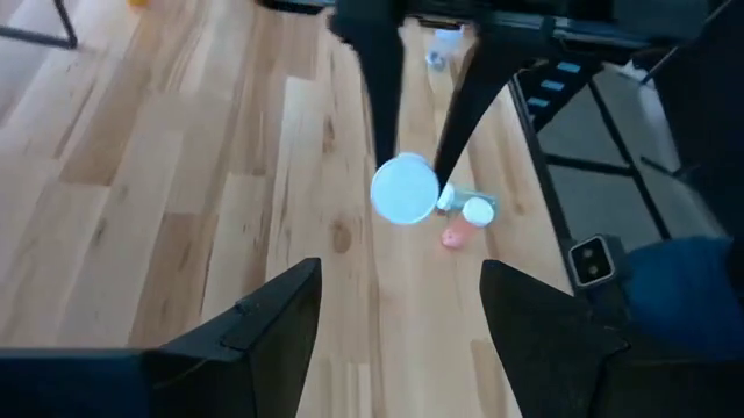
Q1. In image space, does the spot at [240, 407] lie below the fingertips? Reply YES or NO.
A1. YES

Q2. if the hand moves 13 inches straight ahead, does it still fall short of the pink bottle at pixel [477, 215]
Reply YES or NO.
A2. NO

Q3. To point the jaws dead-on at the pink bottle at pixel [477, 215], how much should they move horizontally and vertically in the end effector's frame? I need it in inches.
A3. right by 3.1 inches; down by 2.4 inches

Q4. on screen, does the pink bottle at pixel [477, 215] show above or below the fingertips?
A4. above

